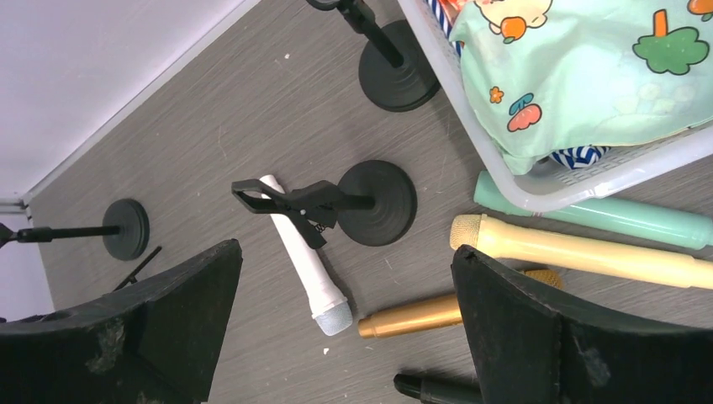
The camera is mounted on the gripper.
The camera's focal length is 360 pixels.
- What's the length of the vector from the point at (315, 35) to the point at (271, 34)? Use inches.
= 3.0
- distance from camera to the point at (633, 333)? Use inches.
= 2.2
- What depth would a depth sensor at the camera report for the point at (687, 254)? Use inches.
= 13.5
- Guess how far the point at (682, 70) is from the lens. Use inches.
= 11.7
